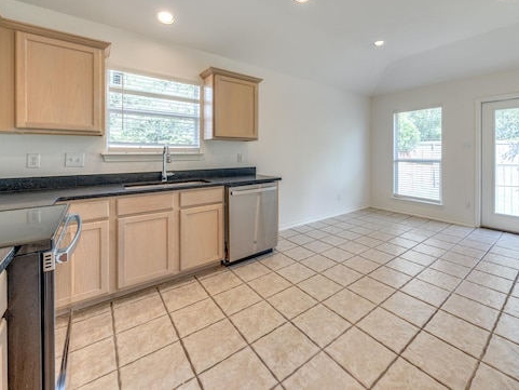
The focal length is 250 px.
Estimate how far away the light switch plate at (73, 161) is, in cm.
233.8
